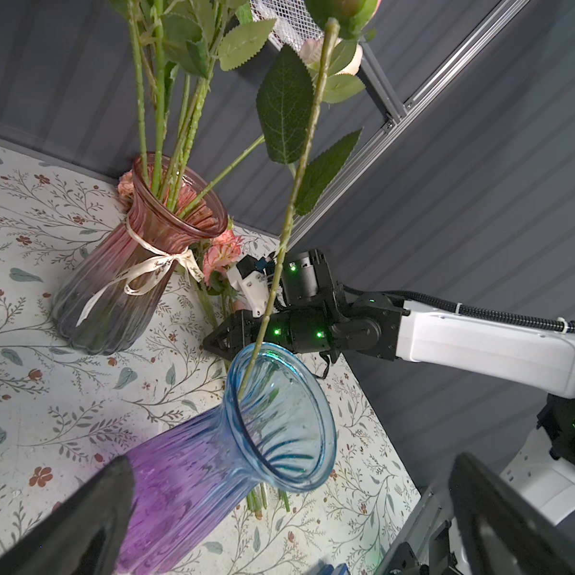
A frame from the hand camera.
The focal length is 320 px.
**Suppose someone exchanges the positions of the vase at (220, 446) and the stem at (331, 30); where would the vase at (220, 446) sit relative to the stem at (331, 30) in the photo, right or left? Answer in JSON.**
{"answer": "right"}

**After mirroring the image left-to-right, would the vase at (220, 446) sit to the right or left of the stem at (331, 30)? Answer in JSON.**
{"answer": "right"}

